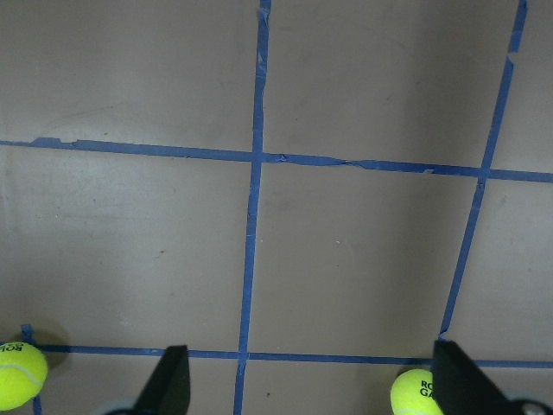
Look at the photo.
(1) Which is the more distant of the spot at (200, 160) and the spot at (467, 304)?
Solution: The spot at (467, 304).
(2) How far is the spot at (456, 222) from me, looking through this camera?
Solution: 0.434 m.
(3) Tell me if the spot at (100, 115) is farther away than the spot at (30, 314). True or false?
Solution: False.
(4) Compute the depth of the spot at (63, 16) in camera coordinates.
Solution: 0.351 m.
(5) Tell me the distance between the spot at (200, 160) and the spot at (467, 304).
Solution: 0.346 m.
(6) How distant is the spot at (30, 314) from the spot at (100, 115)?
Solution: 0.241 m.
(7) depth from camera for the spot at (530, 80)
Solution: 0.390 m.
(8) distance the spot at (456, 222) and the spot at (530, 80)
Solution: 0.157 m.
